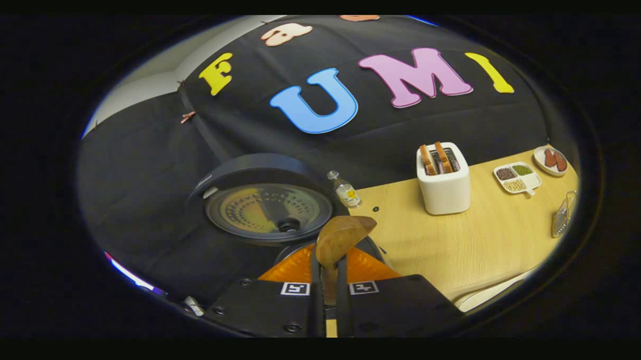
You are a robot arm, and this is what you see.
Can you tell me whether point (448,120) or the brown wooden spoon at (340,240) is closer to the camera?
the brown wooden spoon at (340,240)
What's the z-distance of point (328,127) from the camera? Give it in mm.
619 mm
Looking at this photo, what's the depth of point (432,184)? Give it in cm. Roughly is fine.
29 cm
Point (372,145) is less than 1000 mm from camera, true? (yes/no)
yes
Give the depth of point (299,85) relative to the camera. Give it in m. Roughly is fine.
0.53 m
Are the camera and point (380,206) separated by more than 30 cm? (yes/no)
yes
